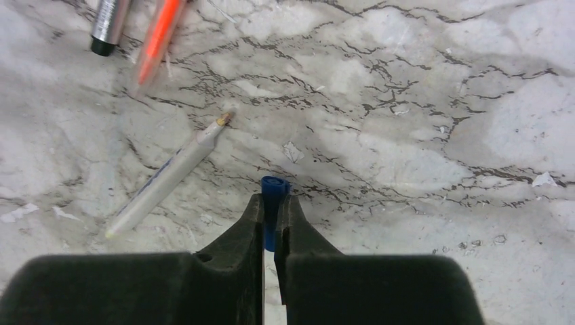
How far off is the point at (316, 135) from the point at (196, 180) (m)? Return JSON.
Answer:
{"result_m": 0.073}
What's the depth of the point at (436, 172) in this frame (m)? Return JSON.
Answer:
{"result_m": 0.147}
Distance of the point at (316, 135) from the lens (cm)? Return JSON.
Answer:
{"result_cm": 14.8}
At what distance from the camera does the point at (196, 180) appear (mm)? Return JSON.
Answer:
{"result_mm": 166}
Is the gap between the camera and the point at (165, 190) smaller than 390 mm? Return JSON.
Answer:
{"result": true}
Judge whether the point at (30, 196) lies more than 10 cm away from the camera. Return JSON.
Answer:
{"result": true}
